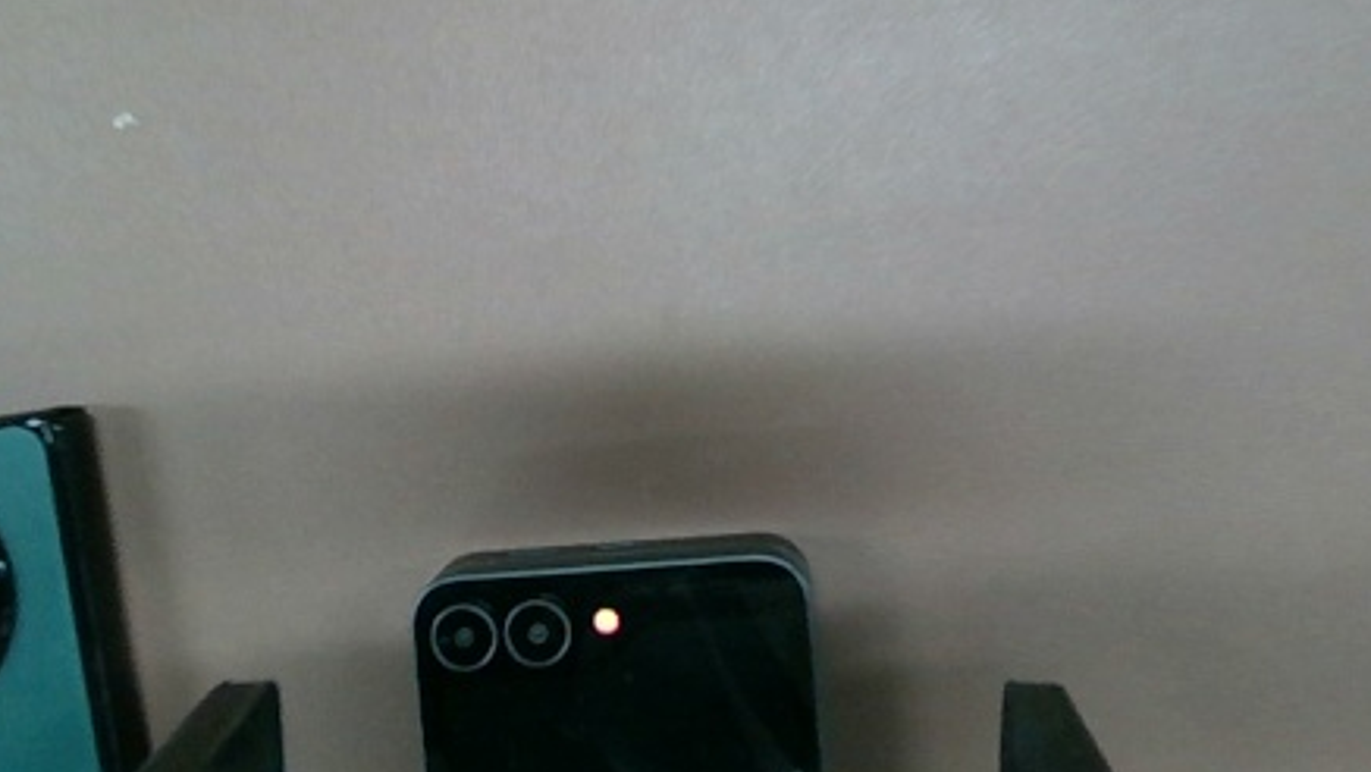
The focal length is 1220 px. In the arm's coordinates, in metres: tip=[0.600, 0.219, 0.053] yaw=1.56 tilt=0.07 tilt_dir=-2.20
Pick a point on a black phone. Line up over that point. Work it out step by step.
Black phone: at (622, 695)
Going straight down, the gripper lands at: (676, 591)
Offset right in the image ≈ -0.010 m
Offset up in the image ≈ -0.017 m
Image right, in the arm's axes = (cos(yaw), sin(yaw)) = (cos(1.56), sin(1.56)) = (0.011, 1.000)
Image up, in the arm's axes = (-sin(yaw), cos(yaw)) = (-1.000, 0.011)
Move = offset right * image right + offset up * image up = -0.010 * (0.011, 1.000) + (-0.017) * (-1.000, 0.011) = (0.017, -0.010) m
Goal = tip + move = (0.600, 0.219) + (0.017, -0.010) = (0.617, 0.209) m
Distance to move = sqrt(0.017^2 + (-0.010)^2) = 0.01972 m
Lined up before moving (within 0.02 m)? 0.01972 < 0.02, so yes
